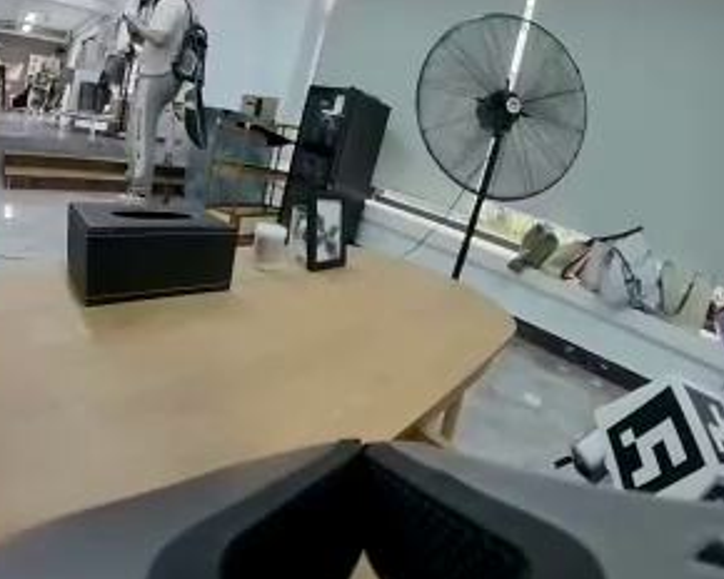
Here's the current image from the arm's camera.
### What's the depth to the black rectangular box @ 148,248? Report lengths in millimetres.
421 mm or so.

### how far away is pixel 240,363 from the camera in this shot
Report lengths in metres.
About 0.388 m from the camera.

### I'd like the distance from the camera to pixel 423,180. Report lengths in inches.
That's 99.0 in.

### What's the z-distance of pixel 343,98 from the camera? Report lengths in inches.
It's 80.7 in away.

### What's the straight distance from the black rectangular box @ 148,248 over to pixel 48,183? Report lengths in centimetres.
They're about 283.6 cm apart.

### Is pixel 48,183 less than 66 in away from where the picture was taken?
No.

